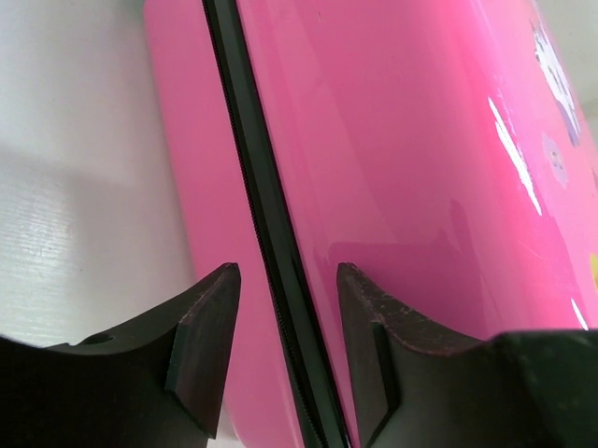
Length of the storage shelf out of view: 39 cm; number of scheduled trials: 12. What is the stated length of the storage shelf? 39 cm
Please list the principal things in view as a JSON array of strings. ["glossy pink case", "black zipper", "two black gripper fingers", "pale surface"]
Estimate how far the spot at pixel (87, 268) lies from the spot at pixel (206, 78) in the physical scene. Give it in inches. 5.2
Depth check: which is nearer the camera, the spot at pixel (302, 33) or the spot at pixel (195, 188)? spot at pixel (302, 33)
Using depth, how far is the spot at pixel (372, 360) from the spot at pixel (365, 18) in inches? 5.0
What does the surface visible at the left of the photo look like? It is a plain, pale grey or whitish surface with a soft shadow on it.
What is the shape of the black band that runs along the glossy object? A long, narrow strip
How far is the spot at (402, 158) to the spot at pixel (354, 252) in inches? 1.6
